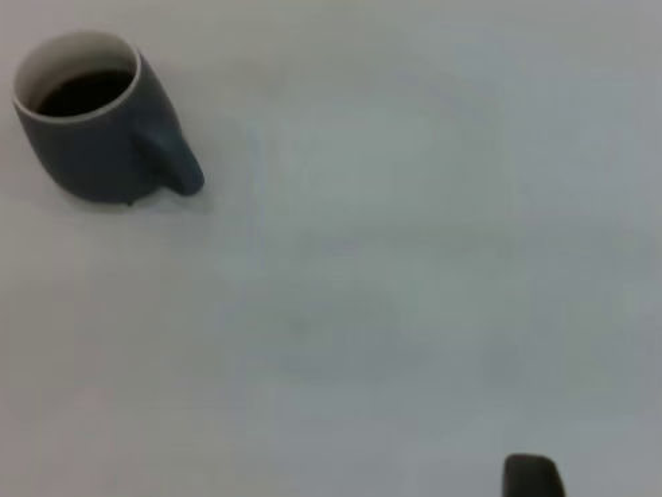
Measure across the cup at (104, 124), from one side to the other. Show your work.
Actual span ≈ 9.1 cm
Edges: (36, 155), (167, 96)
Span in the image = sqrt((167 - 36)^2 + (155 - 96)^2) = 144 px
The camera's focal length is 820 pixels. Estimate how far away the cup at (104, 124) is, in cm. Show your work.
Depth = focal length * actual span / span in the image = 820 * 9.1 / 144 = 51.8 cm
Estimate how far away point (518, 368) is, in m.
0.513
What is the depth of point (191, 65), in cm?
62.9
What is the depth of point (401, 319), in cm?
52.8
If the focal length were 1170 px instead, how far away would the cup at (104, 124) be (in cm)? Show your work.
Depth = focal length * actual span / span in the image = 1170 * 9.1 / 144 = 73.9 cm
